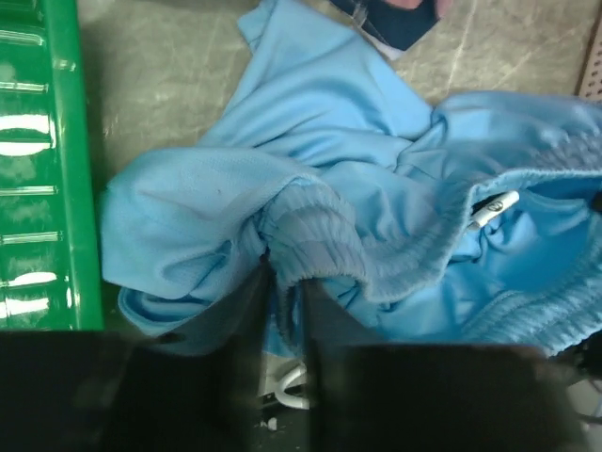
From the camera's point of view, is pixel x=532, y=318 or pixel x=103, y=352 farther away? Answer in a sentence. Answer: Seen from the camera, of pixel x=103, y=352 and pixel x=532, y=318 the further one is pixel x=532, y=318.
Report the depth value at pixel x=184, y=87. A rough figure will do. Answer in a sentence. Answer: From the viewpoint of this photo, pixel x=184, y=87 is 223 mm away.
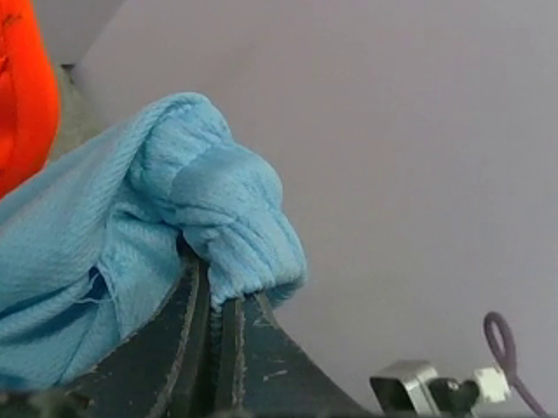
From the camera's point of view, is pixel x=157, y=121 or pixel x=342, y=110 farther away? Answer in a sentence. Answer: Seen from the camera, of pixel x=342, y=110 and pixel x=157, y=121 the further one is pixel x=342, y=110.
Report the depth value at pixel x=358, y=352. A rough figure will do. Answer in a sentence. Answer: From the viewpoint of this photo, pixel x=358, y=352 is 852 mm away.
